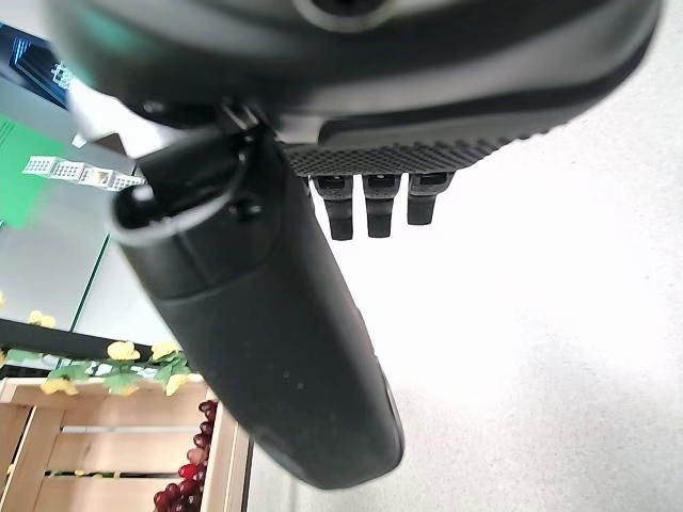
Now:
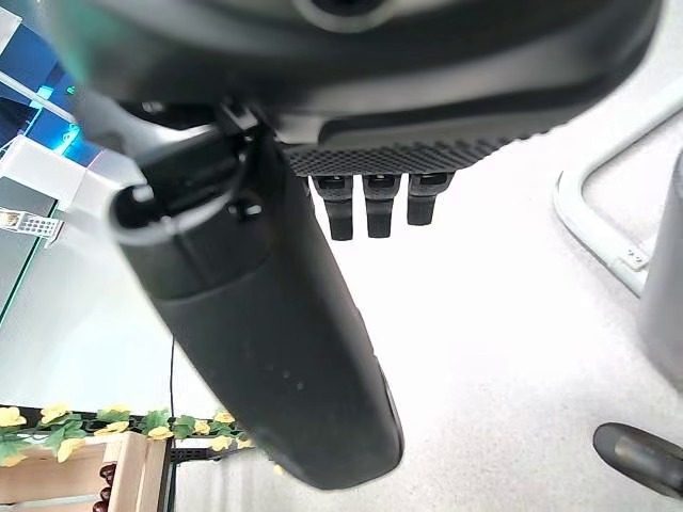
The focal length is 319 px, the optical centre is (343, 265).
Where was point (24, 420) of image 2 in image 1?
[138, 355]
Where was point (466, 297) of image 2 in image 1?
[571, 270]
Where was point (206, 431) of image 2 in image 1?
hidden
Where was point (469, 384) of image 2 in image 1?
[567, 365]
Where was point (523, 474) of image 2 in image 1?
[625, 465]
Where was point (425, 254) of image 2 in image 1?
[521, 220]
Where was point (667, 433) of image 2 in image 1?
out of view
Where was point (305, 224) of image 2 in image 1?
on the gripper
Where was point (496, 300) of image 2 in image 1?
[611, 276]
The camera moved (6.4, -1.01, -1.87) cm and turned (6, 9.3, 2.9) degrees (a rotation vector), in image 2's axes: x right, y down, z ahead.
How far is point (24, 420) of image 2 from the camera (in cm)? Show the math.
Match in image 1: (138, 355)
Lens distortion: too large to triangulate
Estimated depth ~ 46.4 cm
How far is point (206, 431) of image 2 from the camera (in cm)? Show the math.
Match in image 1: hidden, so can't triangulate
Estimated depth ~ 63.1 cm
